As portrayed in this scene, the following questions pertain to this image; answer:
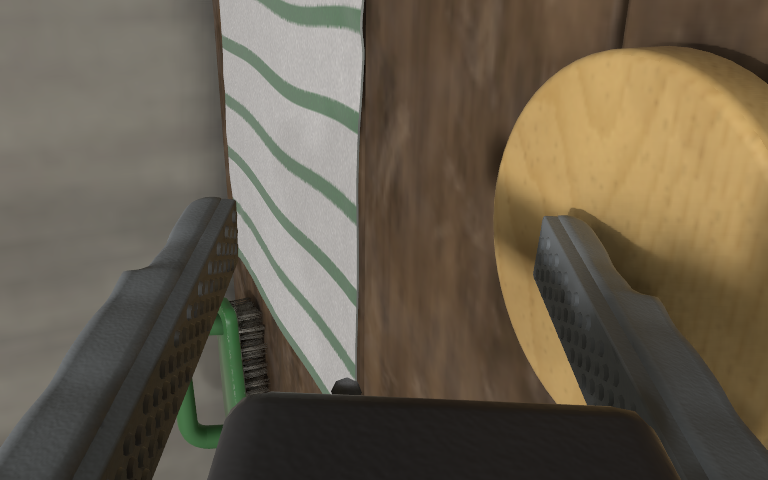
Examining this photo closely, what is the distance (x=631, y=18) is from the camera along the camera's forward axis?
7.06 inches

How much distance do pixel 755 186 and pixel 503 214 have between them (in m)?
0.082

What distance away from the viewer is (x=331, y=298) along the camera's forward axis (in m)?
0.435

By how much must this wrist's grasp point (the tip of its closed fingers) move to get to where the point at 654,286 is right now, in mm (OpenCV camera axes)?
(58, 11, -17)

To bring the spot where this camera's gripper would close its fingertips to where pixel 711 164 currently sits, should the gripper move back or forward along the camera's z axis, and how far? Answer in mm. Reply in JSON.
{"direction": "back", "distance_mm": 35}

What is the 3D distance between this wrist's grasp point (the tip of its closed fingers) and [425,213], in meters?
0.135

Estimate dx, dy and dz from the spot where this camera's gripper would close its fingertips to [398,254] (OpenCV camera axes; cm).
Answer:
(0.6, 0.8, 16.6)

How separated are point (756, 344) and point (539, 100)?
0.079 metres

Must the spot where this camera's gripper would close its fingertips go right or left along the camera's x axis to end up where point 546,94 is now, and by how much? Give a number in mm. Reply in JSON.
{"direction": "right", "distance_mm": 40}

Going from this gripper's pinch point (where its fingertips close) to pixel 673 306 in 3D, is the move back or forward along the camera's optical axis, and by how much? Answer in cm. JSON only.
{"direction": "back", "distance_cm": 2.1}

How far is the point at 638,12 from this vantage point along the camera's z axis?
0.177 meters

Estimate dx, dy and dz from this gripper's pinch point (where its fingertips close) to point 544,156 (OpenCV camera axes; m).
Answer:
(0.041, -0.021, 0.011)

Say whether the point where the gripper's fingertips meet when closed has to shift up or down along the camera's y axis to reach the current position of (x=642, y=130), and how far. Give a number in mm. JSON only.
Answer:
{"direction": "up", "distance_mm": 23}

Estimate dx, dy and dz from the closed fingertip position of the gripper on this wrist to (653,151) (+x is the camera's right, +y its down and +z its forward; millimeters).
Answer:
(56, -18, -22)

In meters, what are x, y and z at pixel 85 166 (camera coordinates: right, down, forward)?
(-0.274, -0.068, 0.634)

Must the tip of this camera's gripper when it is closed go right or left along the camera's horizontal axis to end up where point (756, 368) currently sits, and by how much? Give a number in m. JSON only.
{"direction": "right", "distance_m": 0.070}

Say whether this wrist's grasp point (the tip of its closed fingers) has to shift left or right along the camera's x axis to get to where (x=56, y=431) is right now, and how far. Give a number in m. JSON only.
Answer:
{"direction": "left", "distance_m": 0.043}

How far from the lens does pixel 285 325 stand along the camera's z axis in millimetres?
549

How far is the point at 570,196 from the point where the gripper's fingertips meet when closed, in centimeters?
4.7

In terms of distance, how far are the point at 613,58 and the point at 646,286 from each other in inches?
2.02
